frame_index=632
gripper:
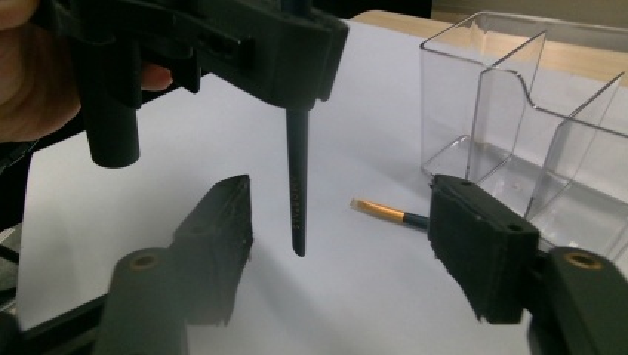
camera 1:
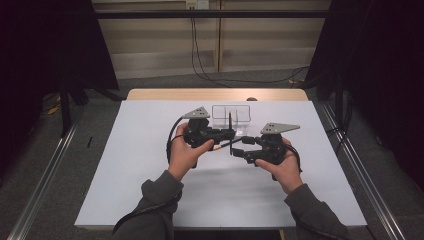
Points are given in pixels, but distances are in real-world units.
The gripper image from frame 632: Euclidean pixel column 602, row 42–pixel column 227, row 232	21 cm.
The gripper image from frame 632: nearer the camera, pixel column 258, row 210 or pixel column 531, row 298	Pixel column 531, row 298.
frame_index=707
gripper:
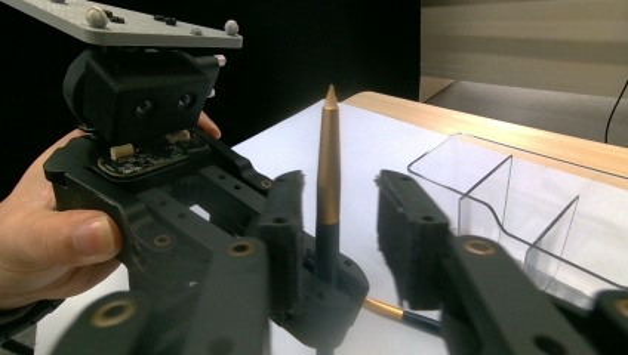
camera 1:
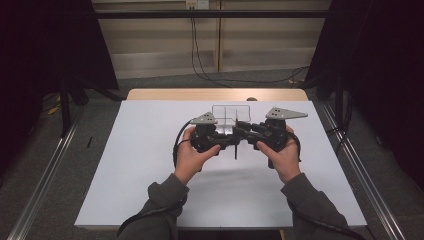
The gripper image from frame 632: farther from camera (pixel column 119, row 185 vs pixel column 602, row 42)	Pixel column 119, row 185.
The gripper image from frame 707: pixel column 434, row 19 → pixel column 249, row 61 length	102 cm.
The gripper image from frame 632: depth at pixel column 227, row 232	8 cm.
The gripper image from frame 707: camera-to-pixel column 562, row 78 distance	124 cm.
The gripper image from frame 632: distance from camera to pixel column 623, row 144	13 cm.
